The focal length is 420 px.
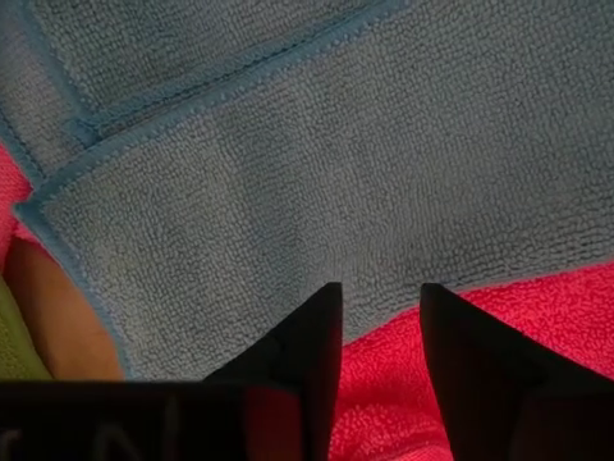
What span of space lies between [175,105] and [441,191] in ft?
0.290

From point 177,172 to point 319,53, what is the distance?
0.059 meters

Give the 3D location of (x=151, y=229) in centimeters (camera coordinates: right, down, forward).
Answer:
(-5.2, 0.0, 14.5)

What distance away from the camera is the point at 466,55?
11.5 cm

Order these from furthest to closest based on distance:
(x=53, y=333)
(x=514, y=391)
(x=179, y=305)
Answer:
(x=53, y=333)
(x=179, y=305)
(x=514, y=391)

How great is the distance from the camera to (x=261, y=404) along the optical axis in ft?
0.134

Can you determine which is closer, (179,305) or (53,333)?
(179,305)

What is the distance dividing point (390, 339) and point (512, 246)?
0.054 m

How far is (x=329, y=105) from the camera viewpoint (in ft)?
0.420

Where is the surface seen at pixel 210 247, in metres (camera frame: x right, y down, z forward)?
(-0.033, 0.006, 0.146)

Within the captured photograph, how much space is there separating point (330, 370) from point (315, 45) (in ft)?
0.298

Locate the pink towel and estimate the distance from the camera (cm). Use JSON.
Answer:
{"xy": [605, 322], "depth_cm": 12.6}

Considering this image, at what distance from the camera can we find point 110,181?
14.1 cm

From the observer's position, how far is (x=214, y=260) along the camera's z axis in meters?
0.147

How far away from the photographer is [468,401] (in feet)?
0.245

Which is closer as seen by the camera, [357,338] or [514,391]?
[514,391]

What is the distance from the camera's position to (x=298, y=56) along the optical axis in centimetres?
12.3

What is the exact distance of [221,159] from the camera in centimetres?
13.8
